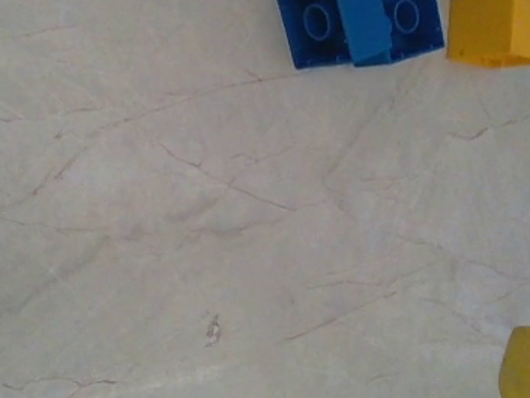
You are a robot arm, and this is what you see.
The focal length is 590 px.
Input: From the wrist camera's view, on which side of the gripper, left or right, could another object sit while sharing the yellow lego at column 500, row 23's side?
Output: right
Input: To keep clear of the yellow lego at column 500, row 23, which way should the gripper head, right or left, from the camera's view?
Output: left
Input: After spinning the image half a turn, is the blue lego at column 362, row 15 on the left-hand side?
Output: yes
